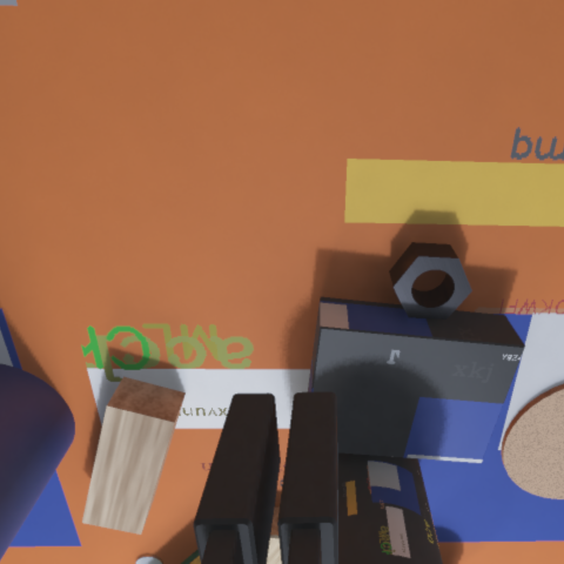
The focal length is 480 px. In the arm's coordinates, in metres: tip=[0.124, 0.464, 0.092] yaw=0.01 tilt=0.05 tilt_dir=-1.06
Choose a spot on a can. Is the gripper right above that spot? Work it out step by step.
Can: pixel (384, 511)
Spot straight below the gripper: (307, 195)
Gap right in the image ≈ 0.033 m
Gap up in the image ≈ -0.140 m
Image right, in the arm's axes = (cos(yaw), sin(yaw)) = (cos(0.01), sin(0.01)) = (1.000, 0.010)
Image up, in the arm's axes = (-sin(yaw), cos(yaw)) = (-0.010, 1.000)
Move = gap right × image right + gap up × image up = 0.033 × (1.000, 0.010) + (-0.140) × (-0.010, 1.000) = (0.034, -0.140) m
Goal = tip + move = (0.124, 0.464) + (0.034, -0.140) = (0.158, 0.324) m
Length of the move = √(0.034² + (-0.140)²) = 0.144 m
Lined up (within 0.02 m)? 0.144 ≥ 0.02, so no
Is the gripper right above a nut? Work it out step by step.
Nut: pixel (435, 297)
Spot straight below the gripper: (307, 195)
Gap right in the image ≈ 0.061 m
Gap up in the image ≈ -0.050 m
Image right, in the arm's axes = (cos(yaw), sin(yaw)) = (cos(0.01), sin(0.01)) = (1.000, 0.010)
Image up, in the arm's axes = (-sin(yaw), cos(yaw)) = (-0.010, 1.000)
Move = gap right × image right + gap up × image up = 0.061 × (1.000, 0.010) + (-0.050) × (-0.010, 1.000) = (0.061, -0.049) m
Goal = tip + move = (0.124, 0.464) + (0.061, -0.049) = (0.185, 0.415) m
Length of the move = √(0.061² + (-0.049)²) = 0.078 m
Lined up (within 0.02 m)? 0.078 ≥ 0.02, so no
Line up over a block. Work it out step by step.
Block: pixel (132, 455)
Spot straight below the gripper: (307, 195)
Gap right in the image ≈ -0.098 m
Gap up in the image ≈ -0.133 m
Image right, in the arm's axes = (cos(yaw), sin(yaw)) = (cos(0.01), sin(0.01)) = (1.000, 0.010)
Image up, in the arm's axes = (-sin(yaw), cos(yaw)) = (-0.010, 1.000)
Move = gap right × image right + gap up × image up = -0.098 × (1.000, 0.010) + (-0.133) × (-0.010, 1.000) = (-0.097, -0.134) m
Goal = tip + move = (0.124, 0.464) + (-0.097, -0.134) = (0.027, 0.330) m
Length of the move = √((-0.097)² + (-0.134)²) = 0.165 m
Lined up before moving (within 0.02 m)? 0.165 ≥ 0.02, so no
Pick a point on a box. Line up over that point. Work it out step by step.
Box: pixel (413, 378)
Spot straight below the gripper: (307, 195)
Gap right in the image ≈ 0.048 m
Gap up in the image ≈ -0.082 m
Image right, in the arm's axes = (cos(yaw), sin(yaw)) = (cos(0.01), sin(0.01)) = (1.000, 0.010)
Image up, in the arm's axes = (-sin(yaw), cos(yaw)) = (-0.010, 1.000)
Move = gap right × image right + gap up × image up = 0.048 × (1.000, 0.010) + (-0.082) × (-0.010, 1.000) = (0.049, -0.082) m
Goal = tip + move = (0.124, 0.464) + (0.049, -0.082) = (0.173, 0.382) m
Length of the move = √(0.049² + (-0.082)²) = 0.096 m
Lined up before moving (within 0.02 m)? 0.096 ≥ 0.02, so no
